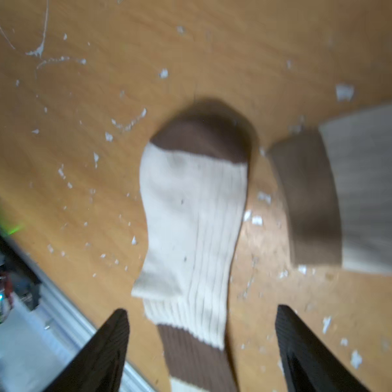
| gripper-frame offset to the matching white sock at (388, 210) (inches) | right: 3.6 / up: 1.3 / forward: 1.2 |
